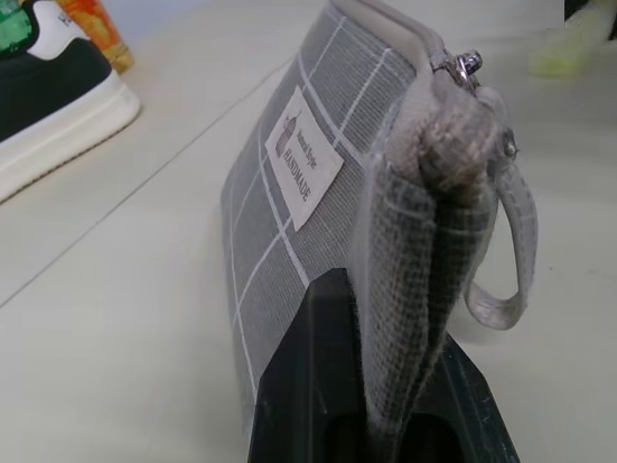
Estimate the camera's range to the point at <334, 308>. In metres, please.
0.070
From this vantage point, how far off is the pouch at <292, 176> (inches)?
5.6
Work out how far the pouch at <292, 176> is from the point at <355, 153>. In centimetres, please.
3.3
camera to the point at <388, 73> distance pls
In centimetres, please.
11.0
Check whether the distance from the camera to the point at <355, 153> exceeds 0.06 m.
yes
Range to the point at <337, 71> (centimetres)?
13.4
